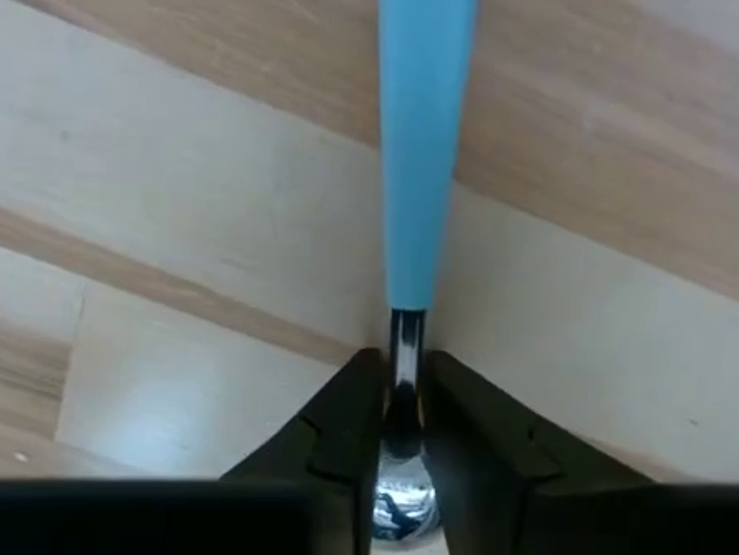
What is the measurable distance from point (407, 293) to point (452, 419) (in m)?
0.023

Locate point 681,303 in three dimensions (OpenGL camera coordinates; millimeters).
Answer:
(60, -5, -104)

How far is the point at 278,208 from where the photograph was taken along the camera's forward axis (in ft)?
0.318

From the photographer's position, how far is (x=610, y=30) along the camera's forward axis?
0.085 meters

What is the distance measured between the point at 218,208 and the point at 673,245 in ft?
0.273

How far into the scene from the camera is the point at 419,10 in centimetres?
7.5

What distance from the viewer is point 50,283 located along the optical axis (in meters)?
0.103

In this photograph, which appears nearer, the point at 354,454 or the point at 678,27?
the point at 354,454

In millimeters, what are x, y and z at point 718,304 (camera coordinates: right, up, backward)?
(67, -5, -105)

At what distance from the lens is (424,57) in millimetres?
78

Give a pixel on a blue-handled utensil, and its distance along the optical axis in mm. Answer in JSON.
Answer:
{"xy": [422, 143], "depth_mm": 83}

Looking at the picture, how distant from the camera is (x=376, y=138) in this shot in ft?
0.302

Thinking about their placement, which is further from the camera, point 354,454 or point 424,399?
point 424,399

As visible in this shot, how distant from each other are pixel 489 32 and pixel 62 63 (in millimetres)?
70

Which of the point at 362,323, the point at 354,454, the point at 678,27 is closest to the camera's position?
the point at 354,454

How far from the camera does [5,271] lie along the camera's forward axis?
102mm

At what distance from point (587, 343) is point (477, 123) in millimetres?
49

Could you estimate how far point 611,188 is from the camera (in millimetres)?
96
